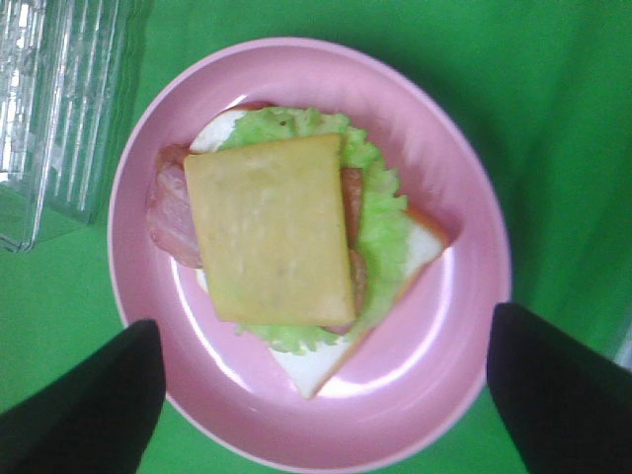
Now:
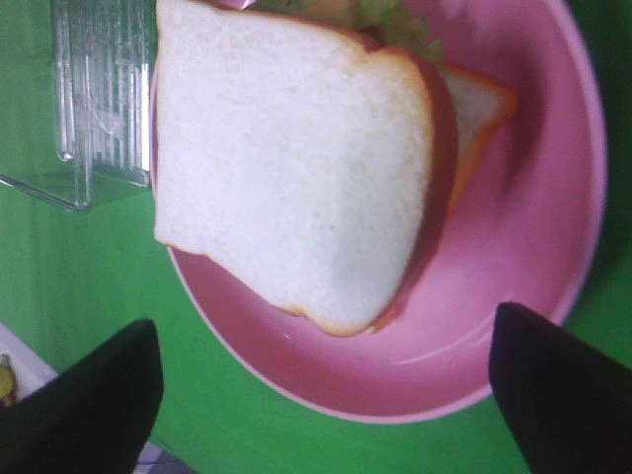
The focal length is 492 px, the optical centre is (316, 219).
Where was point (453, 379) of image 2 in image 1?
[375, 445]
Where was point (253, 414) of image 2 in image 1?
[169, 451]
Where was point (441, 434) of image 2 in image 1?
out of view
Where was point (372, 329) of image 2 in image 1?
[307, 394]
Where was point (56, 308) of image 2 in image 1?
out of view
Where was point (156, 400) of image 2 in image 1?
on the gripper
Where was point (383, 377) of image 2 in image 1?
[313, 436]
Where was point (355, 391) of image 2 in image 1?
[288, 447]
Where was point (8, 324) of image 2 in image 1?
out of view
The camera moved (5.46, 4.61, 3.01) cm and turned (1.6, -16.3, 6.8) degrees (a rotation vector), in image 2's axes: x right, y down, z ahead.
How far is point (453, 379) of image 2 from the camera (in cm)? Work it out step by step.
Match in image 1: (375, 445)
Lens distortion: small
With the camera's turn undone = (375, 445) rotated by (-1.6, 16.3, -6.8) degrees = (559, 465)
Parallax in x = 559 - 453 = 106 px
Pixels from centre = 559 - 316 = 243 px
Depth = (focal length * move right - pixels from centre * move ahead) / parallax = (492 * 5.46 - 243 * 3.01) / 106 = (2686.32 - 731.43) / 106 = 1954.89 / 106 = 18.4 cm
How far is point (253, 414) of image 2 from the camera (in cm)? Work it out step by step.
Match in image 1: (169, 451)
Lens distortion: small
With the camera's turn undone = (169, 451) rotated by (-1.6, 16.3, -6.8) degrees = (340, 467)
Parallax in x = 340 - 253 = 87 px
Pixels from centre = 340 - 316 = 24 px
Depth = (focal length * move right - pixels from centre * move ahead) / parallax = (492 * 5.46 - 24 * 3.01) / 87 = (2686.32 - 72.24) / 87 = 2614.08 / 87 = 30.0 cm
